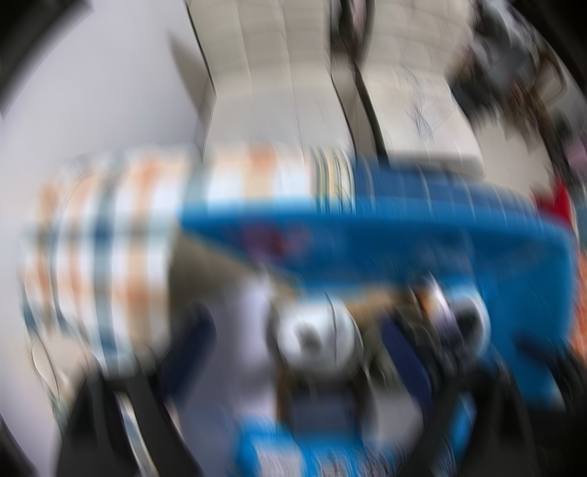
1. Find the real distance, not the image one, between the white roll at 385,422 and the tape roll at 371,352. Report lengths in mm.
roughly 63 mm
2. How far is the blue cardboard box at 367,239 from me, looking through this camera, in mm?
roughly 116 mm
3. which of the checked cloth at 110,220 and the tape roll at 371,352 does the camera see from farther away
the checked cloth
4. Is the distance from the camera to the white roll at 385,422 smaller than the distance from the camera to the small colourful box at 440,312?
yes
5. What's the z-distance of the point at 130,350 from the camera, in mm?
roughly 195 mm
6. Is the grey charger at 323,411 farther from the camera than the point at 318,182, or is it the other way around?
the point at 318,182
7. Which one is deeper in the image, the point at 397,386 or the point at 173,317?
the point at 397,386
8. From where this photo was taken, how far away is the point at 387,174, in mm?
roughly 208 mm
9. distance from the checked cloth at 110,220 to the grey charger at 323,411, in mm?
roughly 313 mm
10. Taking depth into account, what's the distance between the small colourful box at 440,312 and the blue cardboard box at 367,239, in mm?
roughly 112 mm
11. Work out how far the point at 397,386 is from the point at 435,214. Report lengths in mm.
roughly 136 mm
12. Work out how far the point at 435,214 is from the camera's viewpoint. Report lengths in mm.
roughly 96 mm
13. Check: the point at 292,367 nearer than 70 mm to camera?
no
